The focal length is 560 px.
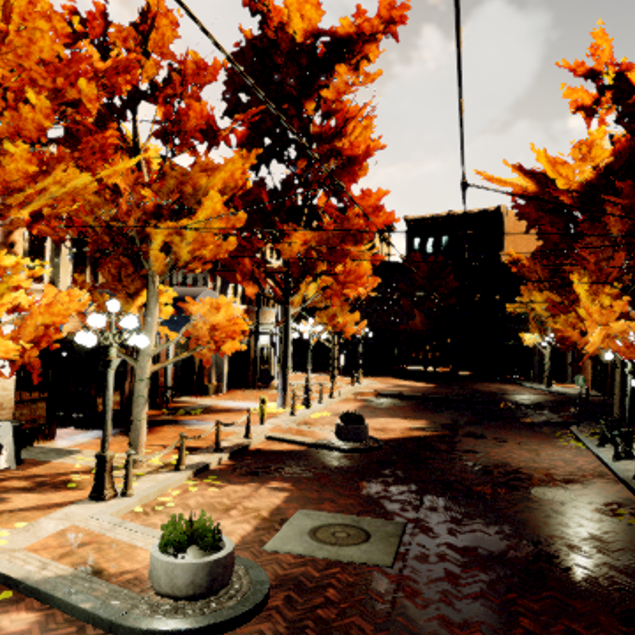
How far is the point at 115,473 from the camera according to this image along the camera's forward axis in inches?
489

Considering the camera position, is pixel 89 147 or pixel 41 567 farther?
pixel 89 147

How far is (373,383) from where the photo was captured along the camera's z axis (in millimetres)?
35129

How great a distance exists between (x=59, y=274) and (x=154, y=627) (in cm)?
1131

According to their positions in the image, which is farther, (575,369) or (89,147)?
(575,369)

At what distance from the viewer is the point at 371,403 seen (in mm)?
26610

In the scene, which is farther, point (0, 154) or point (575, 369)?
point (575, 369)

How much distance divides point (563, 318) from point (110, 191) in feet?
48.8

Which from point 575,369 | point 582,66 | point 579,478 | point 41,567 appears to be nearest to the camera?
point 41,567

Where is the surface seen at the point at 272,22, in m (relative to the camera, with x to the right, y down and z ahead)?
(-1.57, -10.79, 20.84)

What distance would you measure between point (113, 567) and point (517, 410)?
73.1ft

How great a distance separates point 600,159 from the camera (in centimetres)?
2069

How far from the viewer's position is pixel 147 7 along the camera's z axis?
40.3 feet

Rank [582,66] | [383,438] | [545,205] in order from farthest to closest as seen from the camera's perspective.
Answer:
1. [545,205]
2. [383,438]
3. [582,66]

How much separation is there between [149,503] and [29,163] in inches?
263

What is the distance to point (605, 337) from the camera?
58.8 feet

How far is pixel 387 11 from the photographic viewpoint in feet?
72.3

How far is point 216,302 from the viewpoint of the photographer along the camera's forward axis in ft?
41.2

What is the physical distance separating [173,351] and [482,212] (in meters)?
33.9

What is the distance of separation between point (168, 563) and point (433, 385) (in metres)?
31.5

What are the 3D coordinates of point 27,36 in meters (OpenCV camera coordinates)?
(-3.56, -3.48, 7.24)

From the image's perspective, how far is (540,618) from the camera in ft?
23.0

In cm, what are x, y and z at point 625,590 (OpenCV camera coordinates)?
(445, 393, 784)
